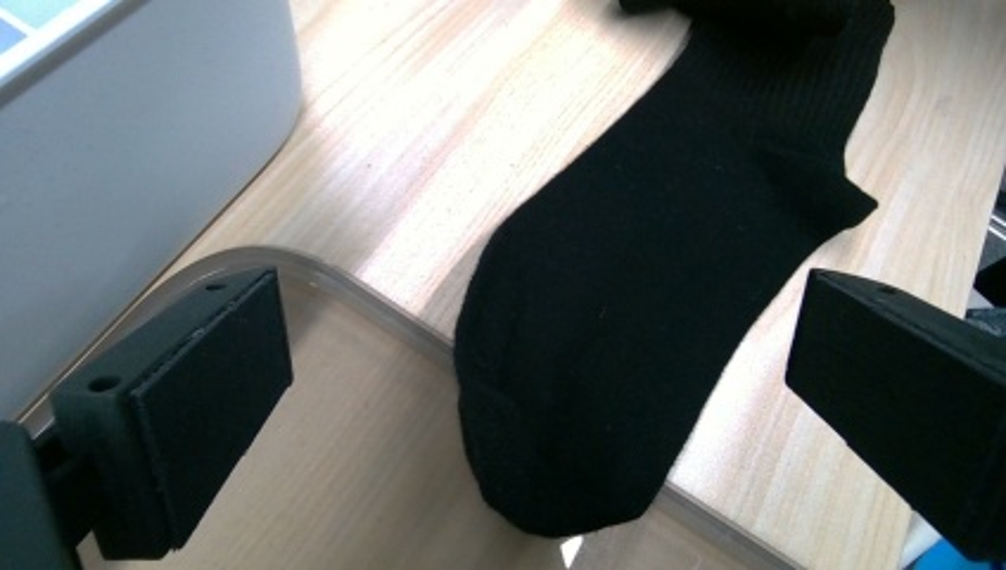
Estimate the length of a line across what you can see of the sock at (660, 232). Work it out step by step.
True size ≈ 8.0 cm
Edges: (570, 164), (759, 307)
Size in pixels = √((759 − 570)² + (307 − 164)²) = 237 px
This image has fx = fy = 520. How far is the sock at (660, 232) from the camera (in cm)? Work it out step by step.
Depth = focal length × true size / size in pixels = 520 × 8.0 / 237 = 17.6 cm
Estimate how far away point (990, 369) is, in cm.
6.1
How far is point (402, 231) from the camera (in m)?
0.161
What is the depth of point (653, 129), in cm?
18.9
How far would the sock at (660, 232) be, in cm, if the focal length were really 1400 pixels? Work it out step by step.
Depth = focal length × true size / size in pixels = 1400 × 8.0 / 237 = 47.3 cm
